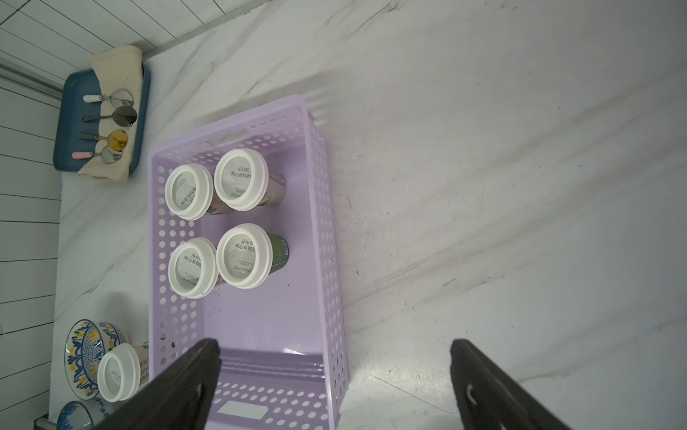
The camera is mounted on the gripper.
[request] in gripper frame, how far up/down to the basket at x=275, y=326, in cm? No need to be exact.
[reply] down 20 centimeters
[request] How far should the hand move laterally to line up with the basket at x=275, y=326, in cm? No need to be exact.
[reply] left 9 centimeters
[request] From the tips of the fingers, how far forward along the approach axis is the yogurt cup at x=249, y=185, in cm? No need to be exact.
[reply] 21 centimeters
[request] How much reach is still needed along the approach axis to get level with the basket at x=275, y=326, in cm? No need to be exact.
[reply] 18 centimeters
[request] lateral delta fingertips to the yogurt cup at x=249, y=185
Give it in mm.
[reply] left 105 millimeters
